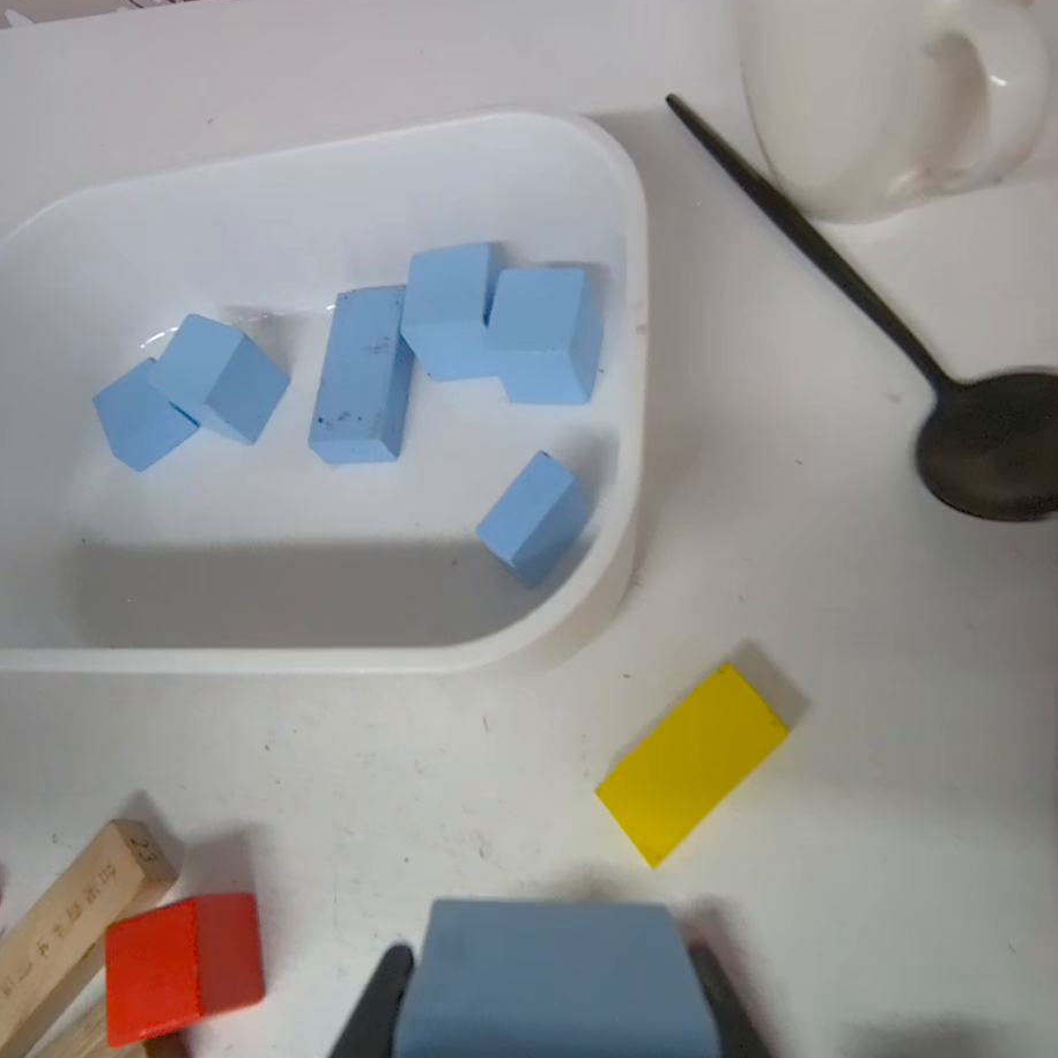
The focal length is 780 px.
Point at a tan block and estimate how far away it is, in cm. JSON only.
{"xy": [57, 953], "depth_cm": 23.6}
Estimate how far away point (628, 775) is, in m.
0.215
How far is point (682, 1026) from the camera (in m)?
0.075
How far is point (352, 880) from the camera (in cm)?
23.5
